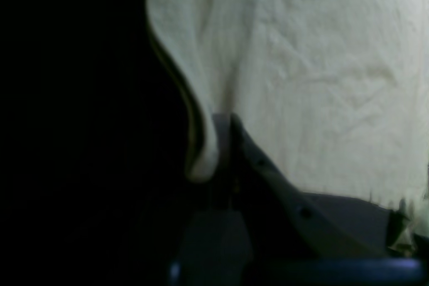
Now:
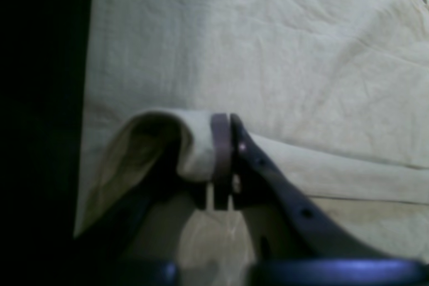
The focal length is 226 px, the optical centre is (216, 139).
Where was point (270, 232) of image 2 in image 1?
on the gripper
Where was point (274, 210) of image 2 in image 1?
on the gripper
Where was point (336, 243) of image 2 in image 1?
on the gripper
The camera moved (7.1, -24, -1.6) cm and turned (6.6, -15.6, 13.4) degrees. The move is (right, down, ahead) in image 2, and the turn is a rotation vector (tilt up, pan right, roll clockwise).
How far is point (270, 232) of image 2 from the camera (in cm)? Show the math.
In image 1: it moves with the camera, so can't triangulate
Depth ~ 7.3 cm
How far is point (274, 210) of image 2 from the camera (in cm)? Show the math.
In image 1: it moves with the camera, so can't triangulate
Depth ~ 6.9 cm
